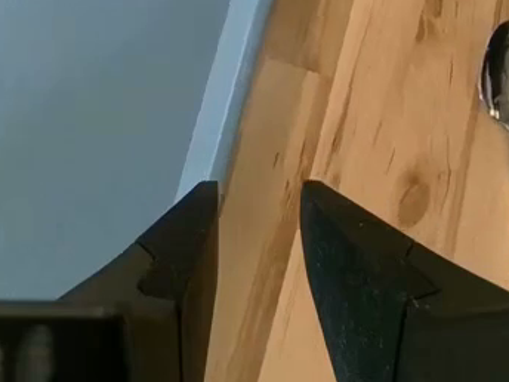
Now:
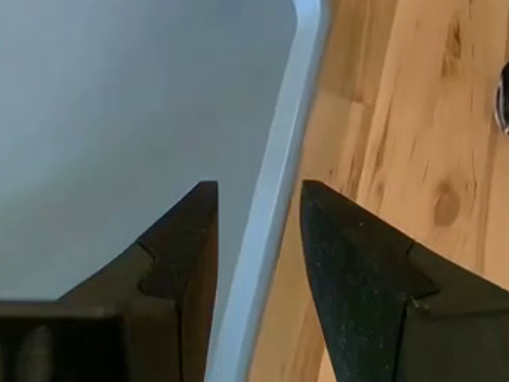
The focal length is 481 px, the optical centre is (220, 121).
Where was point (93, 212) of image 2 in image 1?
out of view
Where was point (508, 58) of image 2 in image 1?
[498, 19]
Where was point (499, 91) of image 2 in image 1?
[485, 61]
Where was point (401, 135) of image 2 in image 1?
[365, 114]
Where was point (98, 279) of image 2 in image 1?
on the gripper
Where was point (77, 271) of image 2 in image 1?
out of view
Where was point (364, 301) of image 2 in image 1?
on the gripper
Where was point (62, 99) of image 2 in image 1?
out of view
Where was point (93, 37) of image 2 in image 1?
out of view
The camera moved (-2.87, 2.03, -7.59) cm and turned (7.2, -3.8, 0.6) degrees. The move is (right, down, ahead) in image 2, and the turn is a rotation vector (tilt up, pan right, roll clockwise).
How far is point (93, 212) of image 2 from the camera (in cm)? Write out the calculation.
In image 1: out of view, so can't triangulate
Depth by eye ≈ 33.6 cm
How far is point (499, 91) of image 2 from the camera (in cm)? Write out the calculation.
In image 1: (485, 61)
Lens distortion: small
With the camera's turn undone = (485, 61) rotated by (-7.2, 3.8, -0.6) degrees = (525, 118)
Shift in y = 118 - 91 = 27 px
Pixels from centre = 118 - 121 = -3 px
Depth = (focal length * move down - pixels from centre * move ahead) / shift = (481 * 2.03 - (-3) * (-7.59)) / 27 = (976.43 - 22.77) / 27 = 953.66 / 27 = 35.3 cm
